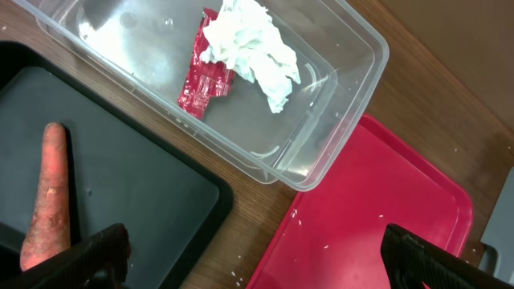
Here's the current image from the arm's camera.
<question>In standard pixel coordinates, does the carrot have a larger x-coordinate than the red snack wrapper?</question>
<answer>no</answer>
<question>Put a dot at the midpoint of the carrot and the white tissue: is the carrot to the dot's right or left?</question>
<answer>left</answer>
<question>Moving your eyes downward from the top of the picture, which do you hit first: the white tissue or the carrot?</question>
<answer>the white tissue</answer>
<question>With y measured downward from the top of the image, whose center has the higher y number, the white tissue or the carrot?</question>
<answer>the carrot</answer>
